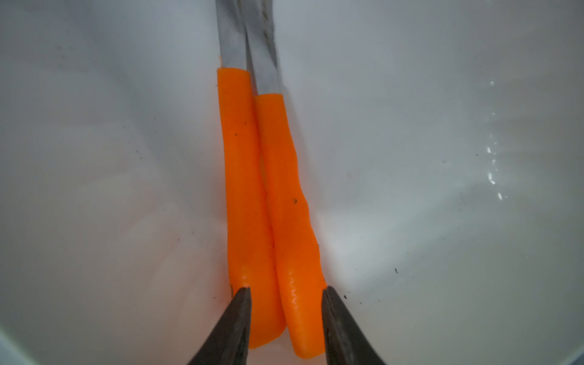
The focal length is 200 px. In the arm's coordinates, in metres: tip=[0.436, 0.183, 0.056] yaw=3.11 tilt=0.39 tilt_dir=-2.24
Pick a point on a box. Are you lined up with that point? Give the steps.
Box: at (411, 158)
Going straight down, the gripper lands at: (274, 257)
Error right in the image ≈ 0.093 m
Error up in the image ≈ 0.058 m
Image right, in the arm's axes = (cos(yaw), sin(yaw)) = (cos(3.11), sin(3.11)) = (-1.000, 0.032)
Image up, in the arm's axes = (-sin(yaw), cos(yaw)) = (-0.032, -1.000)
Move = error right × image right + error up × image up = 0.093 × (-1.000, 0.032) + 0.058 × (-0.032, -1.000) = (-0.095, -0.055) m
Goal = tip + move = (0.436, 0.183) + (-0.095, -0.055) = (0.341, 0.128) m
Distance to move = √((-0.095)² + (-0.055)²) = 0.110 m
Lined up (within 0.02 m)? 0.110 ≥ 0.02, so no
